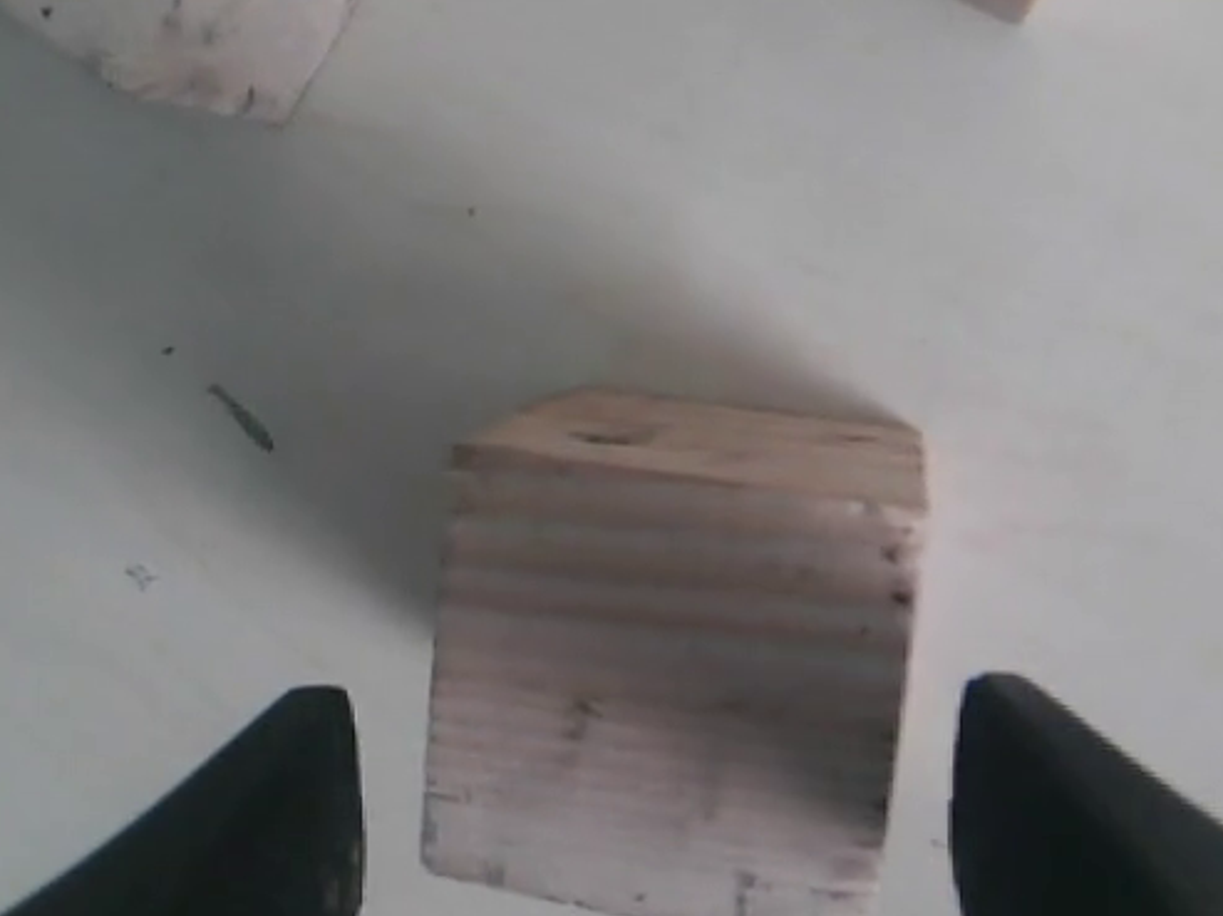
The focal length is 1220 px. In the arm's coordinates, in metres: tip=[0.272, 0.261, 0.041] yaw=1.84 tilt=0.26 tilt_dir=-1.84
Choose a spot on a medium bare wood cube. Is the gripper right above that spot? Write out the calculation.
Medium bare wood cube: at (671, 678)
Spot straight below the gripper: (672, 734)
Error right in the picture ≈ 0.000 m
Error up in the picture ≈ 0.006 m
Picture right, in the arm's axes = (cos(yaw), sin(yaw)) = (cos(1.84), sin(1.84)) = (-0.266, 0.964)
Picture up, in the arm's axes = (-sin(yaw), cos(yaw)) = (-0.964, -0.266)
Move = error right · picture right + error up · picture up = 0.000 · (-0.266, 0.964) + 0.006 · (-0.964, -0.266) = (-0.006, -0.002) m
Goal = tip + move = (0.272, 0.261) + (-0.006, -0.002) = (0.266, 0.259) m
Length of the move = √((-0.006)² + (-0.002)²) = 0.006 m
Lined up (within 0.02 m)? 0.006 < 0.02, so yes
